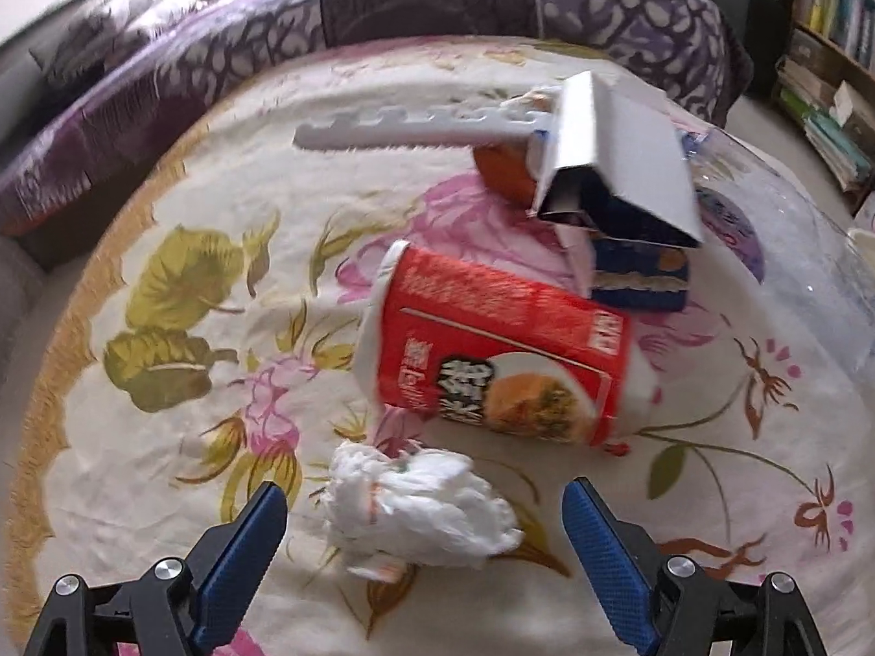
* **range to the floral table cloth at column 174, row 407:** 0.174 meters
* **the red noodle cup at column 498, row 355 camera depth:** 0.122 meters
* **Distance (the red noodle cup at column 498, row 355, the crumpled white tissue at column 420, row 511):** 0.052 meters
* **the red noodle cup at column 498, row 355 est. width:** 0.052 meters
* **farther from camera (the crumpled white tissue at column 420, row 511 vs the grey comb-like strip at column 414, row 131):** the grey comb-like strip
